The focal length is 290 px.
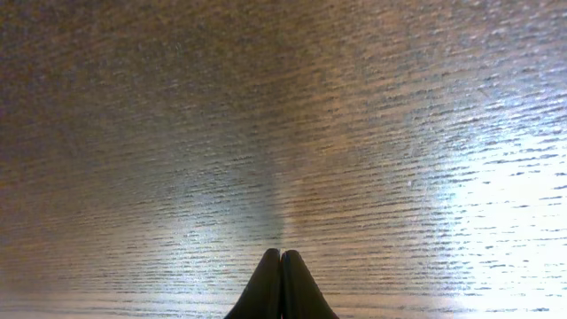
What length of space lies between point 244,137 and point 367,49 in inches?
1.69

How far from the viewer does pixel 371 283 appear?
0.350ft

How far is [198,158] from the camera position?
9.7 centimetres

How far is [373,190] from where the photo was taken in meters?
0.089

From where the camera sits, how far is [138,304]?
0.144 metres

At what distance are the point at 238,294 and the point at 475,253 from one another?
92 millimetres

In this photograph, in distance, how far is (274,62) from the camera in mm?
78

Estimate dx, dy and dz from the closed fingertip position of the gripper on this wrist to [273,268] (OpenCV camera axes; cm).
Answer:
(-0.2, -0.5, -1.8)

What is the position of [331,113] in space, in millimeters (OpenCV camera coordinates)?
(14, -13, 81)

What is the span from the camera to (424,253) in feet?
0.315

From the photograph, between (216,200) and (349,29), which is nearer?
(349,29)

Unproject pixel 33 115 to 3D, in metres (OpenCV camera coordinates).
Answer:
(-0.090, -0.016, 0.103)

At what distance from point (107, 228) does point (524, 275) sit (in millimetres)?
157

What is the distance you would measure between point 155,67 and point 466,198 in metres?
0.100

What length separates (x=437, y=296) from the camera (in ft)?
0.338

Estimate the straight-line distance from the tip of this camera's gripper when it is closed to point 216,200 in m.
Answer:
0.032

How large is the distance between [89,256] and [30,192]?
3.8 centimetres

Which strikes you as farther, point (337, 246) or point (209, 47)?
point (337, 246)

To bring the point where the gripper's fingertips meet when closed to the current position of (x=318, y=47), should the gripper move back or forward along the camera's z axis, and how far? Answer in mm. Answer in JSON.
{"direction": "back", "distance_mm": 21}

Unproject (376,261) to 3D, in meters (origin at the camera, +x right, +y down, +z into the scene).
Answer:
(0.034, 0.037, 0.102)

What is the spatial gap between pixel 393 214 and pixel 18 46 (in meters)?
0.132

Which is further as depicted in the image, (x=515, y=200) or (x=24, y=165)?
(x=24, y=165)

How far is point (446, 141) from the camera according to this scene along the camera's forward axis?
0.256ft

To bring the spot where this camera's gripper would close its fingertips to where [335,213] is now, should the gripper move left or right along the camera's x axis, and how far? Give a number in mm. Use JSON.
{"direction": "right", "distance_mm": 18}

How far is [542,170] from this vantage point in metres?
0.076
